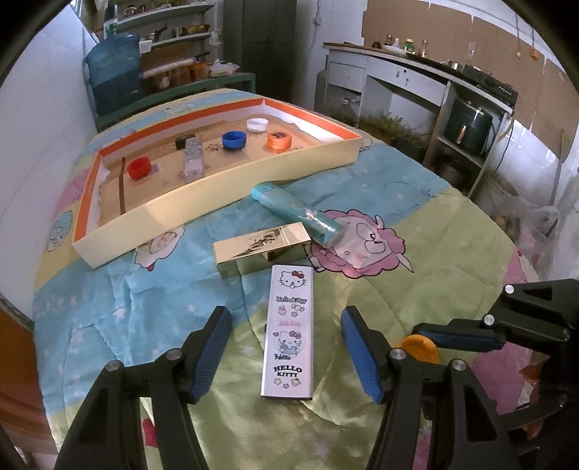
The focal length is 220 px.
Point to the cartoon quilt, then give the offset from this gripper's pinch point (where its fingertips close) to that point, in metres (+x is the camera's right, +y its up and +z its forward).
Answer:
(415,203), offset (0.135, 0.086, 0.068)

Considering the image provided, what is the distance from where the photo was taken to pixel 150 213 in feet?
0.45

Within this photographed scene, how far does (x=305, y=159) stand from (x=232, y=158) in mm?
88

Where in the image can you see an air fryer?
[468,127]

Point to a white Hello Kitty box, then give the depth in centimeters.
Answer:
(288, 331), 10.8 centimeters

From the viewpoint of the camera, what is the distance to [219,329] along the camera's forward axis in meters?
0.10

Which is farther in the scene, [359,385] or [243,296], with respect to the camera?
[243,296]

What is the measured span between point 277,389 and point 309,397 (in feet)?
0.05

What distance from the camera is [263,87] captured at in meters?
1.72

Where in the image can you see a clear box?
(192, 159)

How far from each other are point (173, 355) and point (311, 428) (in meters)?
0.07

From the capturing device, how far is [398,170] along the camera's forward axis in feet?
0.78

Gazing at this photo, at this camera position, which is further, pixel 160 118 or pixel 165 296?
pixel 160 118

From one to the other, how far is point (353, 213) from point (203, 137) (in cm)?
24.1

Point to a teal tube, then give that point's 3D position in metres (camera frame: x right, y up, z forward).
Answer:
(294,210), at (0.006, 0.031, 0.164)

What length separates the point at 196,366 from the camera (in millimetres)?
70

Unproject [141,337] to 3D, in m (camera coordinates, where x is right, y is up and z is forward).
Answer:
(-0.087, -0.051, 0.105)

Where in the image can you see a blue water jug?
[114,71]

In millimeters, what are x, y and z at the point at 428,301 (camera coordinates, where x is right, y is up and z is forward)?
(99, -35, 129)

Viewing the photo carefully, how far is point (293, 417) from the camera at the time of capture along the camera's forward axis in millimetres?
88

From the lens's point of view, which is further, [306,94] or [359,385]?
[306,94]

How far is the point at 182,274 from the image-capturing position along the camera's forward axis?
13.5 cm

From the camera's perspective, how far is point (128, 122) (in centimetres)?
42.4
